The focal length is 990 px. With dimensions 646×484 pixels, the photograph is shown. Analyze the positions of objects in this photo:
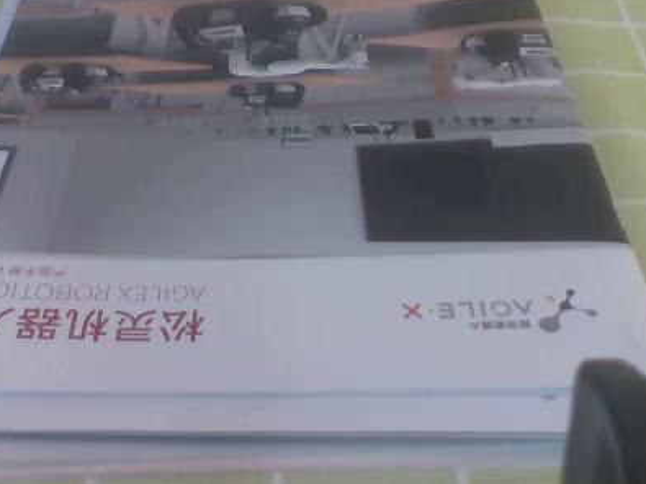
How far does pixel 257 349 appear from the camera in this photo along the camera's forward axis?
0.887ft

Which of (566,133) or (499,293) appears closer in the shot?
(499,293)

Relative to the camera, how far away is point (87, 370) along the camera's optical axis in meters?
0.26

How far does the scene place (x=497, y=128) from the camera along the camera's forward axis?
1.126 ft

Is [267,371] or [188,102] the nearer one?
[267,371]

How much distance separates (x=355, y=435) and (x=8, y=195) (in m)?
0.14

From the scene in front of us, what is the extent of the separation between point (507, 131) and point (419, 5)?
0.291 feet

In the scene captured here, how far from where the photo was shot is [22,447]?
0.25 metres

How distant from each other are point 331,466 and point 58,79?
7.47 inches

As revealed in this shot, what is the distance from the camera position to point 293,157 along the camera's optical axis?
13.03 inches

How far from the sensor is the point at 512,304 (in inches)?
11.19

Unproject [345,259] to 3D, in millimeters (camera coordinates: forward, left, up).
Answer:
(296, -7, -5)

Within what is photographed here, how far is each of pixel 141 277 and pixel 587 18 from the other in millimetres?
237

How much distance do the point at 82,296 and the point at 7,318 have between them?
2.2 centimetres

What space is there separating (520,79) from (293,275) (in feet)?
0.42

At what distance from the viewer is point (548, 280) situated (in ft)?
0.96

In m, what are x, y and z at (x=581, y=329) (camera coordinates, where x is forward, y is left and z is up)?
(0.278, -0.071, -0.024)

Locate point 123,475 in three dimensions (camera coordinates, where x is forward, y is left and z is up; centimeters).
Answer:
(25.0, 5.1, -6.0)

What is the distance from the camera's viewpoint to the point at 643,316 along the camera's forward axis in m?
0.28

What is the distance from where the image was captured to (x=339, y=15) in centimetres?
40.0
